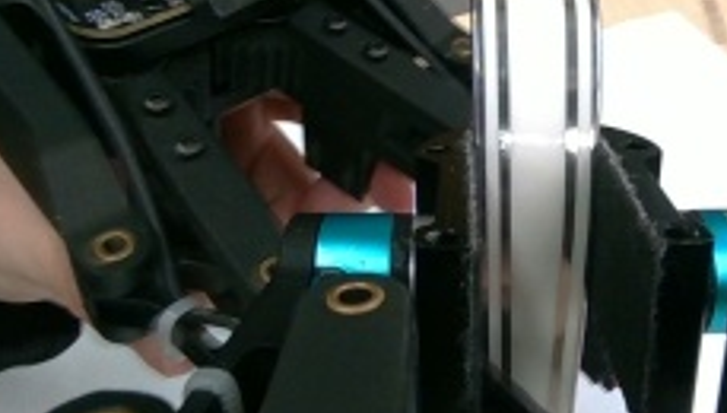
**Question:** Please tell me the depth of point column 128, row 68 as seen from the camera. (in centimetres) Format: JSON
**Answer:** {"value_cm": 14.2}

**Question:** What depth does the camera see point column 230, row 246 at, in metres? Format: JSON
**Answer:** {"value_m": 0.119}

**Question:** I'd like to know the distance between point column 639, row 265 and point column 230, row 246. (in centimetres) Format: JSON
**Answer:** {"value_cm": 6.9}

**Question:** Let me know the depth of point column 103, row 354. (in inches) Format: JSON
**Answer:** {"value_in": 14.9}

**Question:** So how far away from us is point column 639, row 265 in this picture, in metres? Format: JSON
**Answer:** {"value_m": 0.074}

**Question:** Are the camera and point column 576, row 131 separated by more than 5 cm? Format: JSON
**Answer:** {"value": true}

